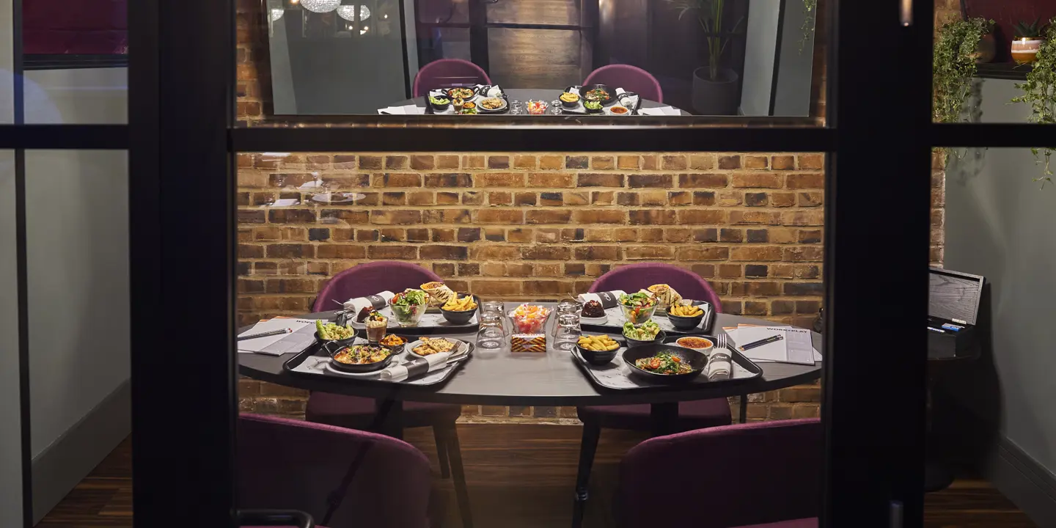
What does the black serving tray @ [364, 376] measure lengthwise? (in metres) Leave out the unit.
0.42
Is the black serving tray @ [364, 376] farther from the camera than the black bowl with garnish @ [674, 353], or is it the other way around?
black bowl with garnish
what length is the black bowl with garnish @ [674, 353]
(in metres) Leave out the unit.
0.23
